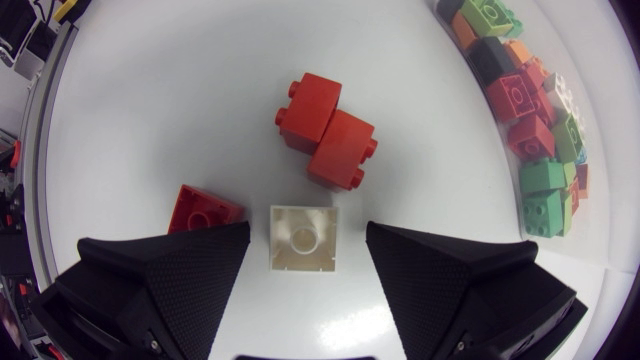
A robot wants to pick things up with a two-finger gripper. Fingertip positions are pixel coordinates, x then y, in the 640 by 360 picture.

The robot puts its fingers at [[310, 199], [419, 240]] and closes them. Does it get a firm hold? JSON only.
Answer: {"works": false, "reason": "finger_hits_object"}

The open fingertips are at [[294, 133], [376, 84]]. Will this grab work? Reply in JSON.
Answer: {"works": false, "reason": "finger_hits_object"}

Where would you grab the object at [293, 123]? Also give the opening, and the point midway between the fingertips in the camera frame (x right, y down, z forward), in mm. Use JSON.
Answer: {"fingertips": [[277, 171], [365, 114]], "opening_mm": 58, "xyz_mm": [7, -14, 121]}

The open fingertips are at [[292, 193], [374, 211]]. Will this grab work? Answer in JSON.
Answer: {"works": false, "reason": "finger_hits_object"}

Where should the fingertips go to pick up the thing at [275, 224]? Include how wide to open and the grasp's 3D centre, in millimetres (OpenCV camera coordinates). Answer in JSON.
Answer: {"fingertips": [[259, 226], [347, 246]], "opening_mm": 47, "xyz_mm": [-4, 36, 115]}

